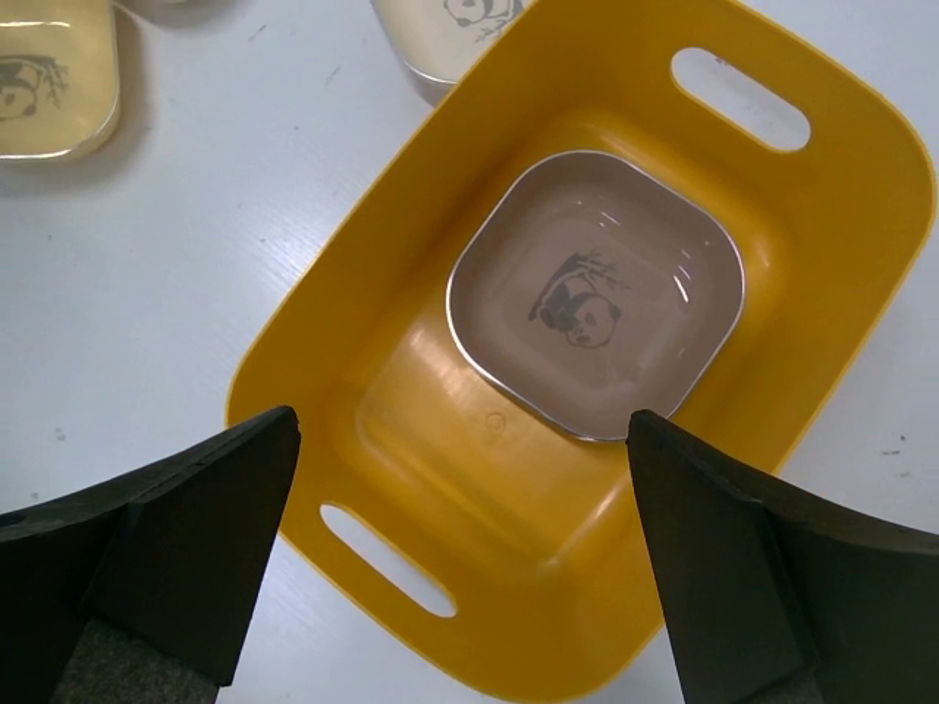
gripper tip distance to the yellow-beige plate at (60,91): 42.8 centimetres.
